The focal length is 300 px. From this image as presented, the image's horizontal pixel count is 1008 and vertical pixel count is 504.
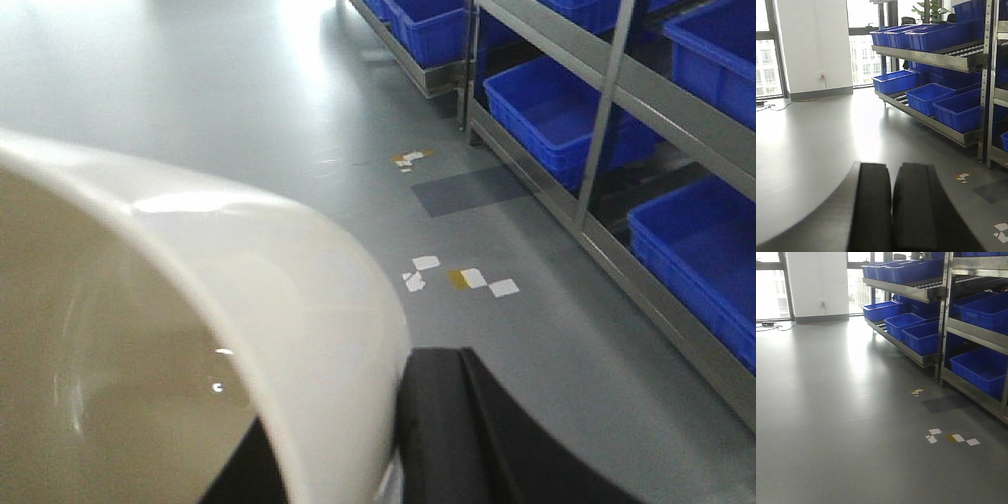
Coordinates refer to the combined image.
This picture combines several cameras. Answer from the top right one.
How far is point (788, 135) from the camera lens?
2.884 m

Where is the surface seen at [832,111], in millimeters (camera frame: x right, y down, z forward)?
(-581, -173, 3547)

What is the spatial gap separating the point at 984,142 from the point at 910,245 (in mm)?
2095

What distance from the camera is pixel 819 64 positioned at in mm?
4106

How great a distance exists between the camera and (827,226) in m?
0.077

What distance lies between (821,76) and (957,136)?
2550 millimetres

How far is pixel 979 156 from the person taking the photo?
212.0 centimetres

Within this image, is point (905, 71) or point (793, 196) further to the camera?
point (905, 71)

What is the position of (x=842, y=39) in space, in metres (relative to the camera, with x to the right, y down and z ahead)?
(-0.538, -1.193, 4.136)

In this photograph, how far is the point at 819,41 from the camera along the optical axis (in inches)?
159.35

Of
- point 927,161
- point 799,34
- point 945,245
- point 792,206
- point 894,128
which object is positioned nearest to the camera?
point 945,245

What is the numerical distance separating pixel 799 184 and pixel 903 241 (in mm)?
2039

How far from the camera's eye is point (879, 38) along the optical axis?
3.155 m

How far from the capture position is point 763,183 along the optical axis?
2.043m

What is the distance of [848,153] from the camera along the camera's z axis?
240.8 centimetres

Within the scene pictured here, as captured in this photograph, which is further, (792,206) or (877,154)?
(877,154)

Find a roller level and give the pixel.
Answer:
[964,49]

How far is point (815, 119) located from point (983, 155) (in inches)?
73.82
